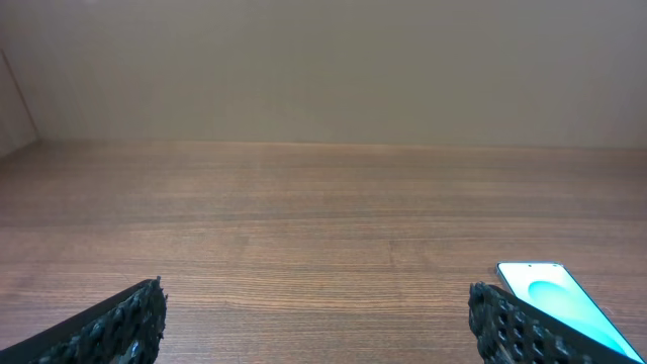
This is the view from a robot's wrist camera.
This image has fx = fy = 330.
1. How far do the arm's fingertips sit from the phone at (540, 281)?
0.317m.
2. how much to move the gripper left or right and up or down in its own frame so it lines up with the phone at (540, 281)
0.214m right; 0.156m down.
